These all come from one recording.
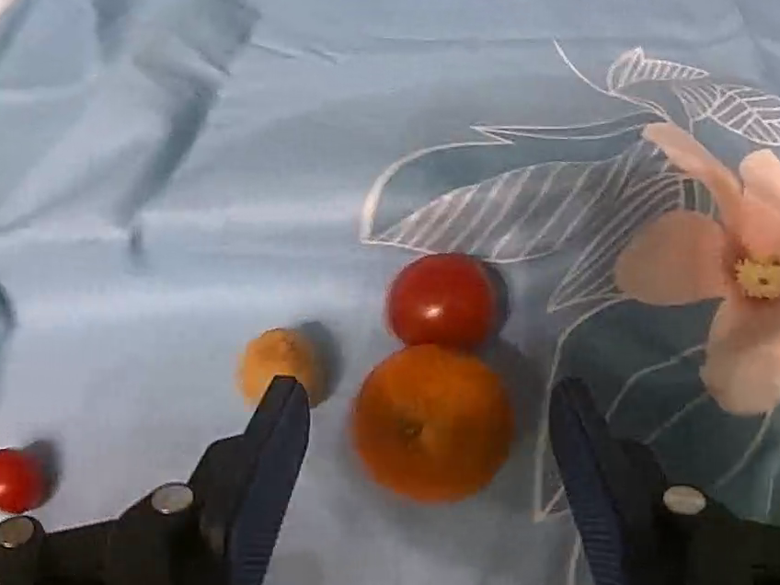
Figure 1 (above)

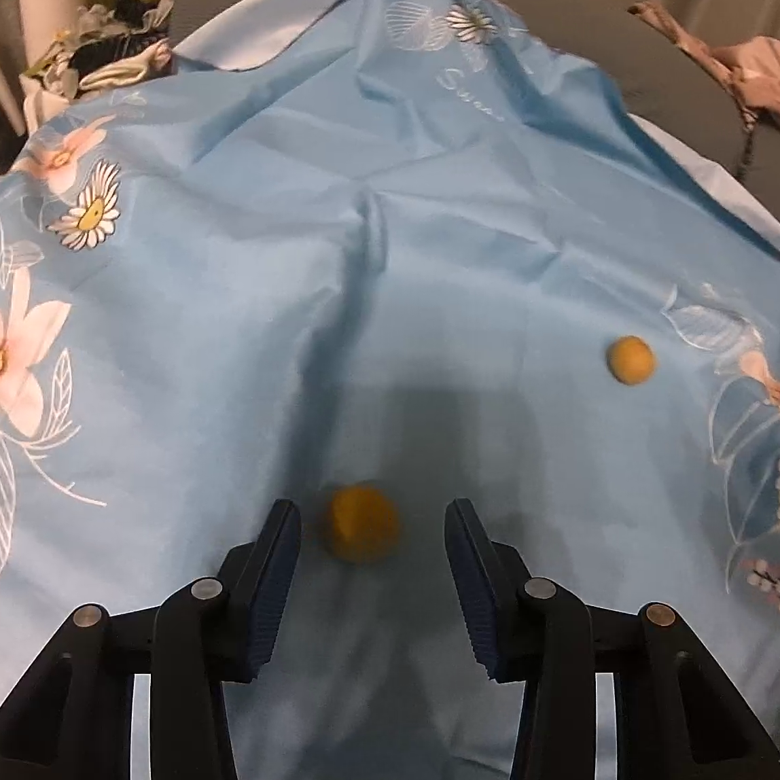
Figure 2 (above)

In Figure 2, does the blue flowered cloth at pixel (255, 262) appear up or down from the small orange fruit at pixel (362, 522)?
up
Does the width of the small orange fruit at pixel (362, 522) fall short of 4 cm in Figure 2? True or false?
true
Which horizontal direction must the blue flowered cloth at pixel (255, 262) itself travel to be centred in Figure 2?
right
